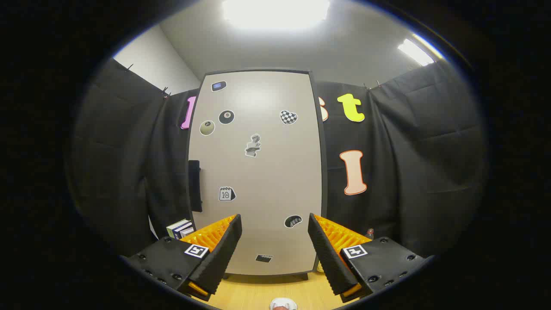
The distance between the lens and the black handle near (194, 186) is 31.6 centimetres.
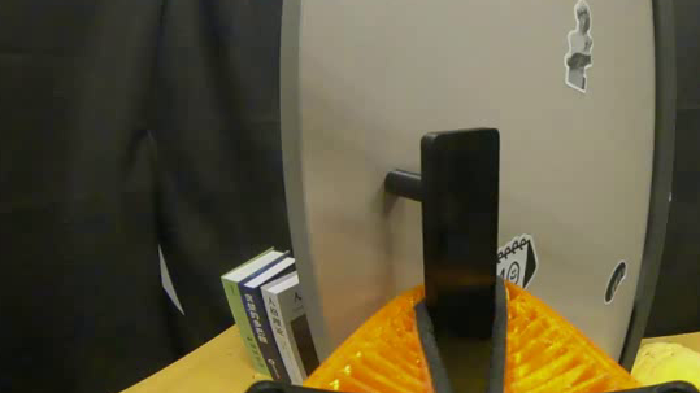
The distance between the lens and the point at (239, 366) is 79.0 centimetres.
